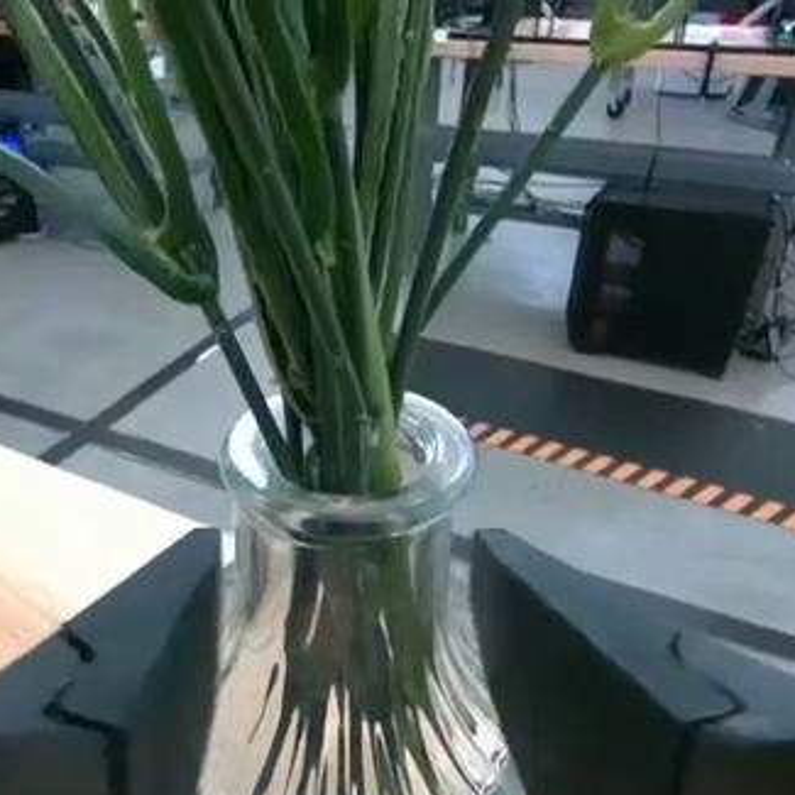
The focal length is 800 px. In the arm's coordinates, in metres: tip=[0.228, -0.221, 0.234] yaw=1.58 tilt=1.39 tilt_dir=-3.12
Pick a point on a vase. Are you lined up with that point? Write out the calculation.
Vase: pixel (360, 786)
Going straight down, the gripper lands at: (366, 571)
Gap right in the picture ≈ -0.002 m
Gap up in the picture ≈ -0.017 m
Picture right, in the arm's axes = (cos(yaw), sin(yaw)) = (cos(1.58), sin(1.58)) = (-0.009, 1.000)
Picture up, in the arm's axes = (-sin(yaw), cos(yaw)) = (-1.000, -0.009)
Move = gap right × picture right + gap up × picture up = -0.002 × (-0.009, 1.000) + (-0.017) × (-1.000, -0.009) = (0.017, -0.002) m
Target = tip + move = (0.228, -0.221) + (0.017, -0.002) = (0.245, -0.223) m
Length of the move = √(0.017² + (-0.002)²) = 0.017 m
Lined up (within 0.02 m)? 0.017 < 0.02, so yes
